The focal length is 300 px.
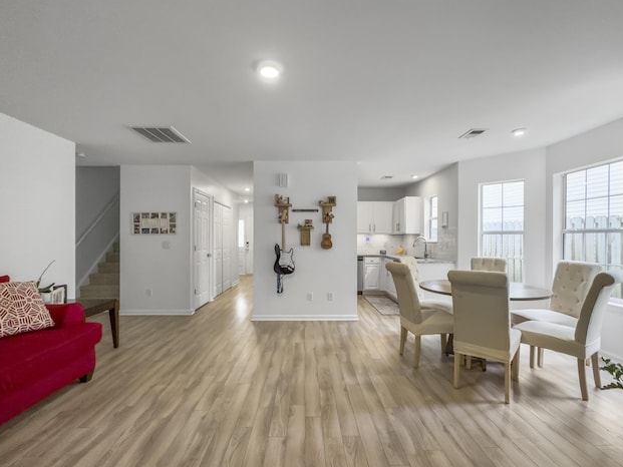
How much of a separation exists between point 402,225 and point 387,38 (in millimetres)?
5021

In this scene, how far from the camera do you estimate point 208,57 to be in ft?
6.69

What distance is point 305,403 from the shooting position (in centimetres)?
236

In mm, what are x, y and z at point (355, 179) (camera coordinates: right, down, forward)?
(699, -849, 4808)

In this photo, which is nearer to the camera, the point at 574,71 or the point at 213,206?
the point at 574,71

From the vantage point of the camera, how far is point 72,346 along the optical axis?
248 cm

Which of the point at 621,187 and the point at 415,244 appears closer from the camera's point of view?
the point at 621,187

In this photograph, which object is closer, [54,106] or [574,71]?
[574,71]

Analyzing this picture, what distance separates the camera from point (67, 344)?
7.98ft

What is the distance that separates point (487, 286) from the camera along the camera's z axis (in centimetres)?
237

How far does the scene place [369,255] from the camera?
680cm

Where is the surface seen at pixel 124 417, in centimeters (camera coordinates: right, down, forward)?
(-134, 133, 219)

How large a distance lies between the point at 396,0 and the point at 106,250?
6.69 meters

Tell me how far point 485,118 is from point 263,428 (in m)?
3.41

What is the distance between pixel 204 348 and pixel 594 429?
352 centimetres

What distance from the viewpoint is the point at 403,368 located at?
9.81 ft

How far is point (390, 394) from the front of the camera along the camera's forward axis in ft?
8.18

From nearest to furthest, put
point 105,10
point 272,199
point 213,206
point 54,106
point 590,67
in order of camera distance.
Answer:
point 105,10, point 590,67, point 54,106, point 272,199, point 213,206

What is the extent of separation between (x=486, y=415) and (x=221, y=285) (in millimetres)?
5840

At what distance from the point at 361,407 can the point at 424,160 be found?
3.79 meters

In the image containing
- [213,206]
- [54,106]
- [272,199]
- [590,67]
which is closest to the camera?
[590,67]

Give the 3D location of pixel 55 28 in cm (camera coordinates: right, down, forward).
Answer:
(-146, -117, 175)

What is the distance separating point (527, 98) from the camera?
8.62 ft
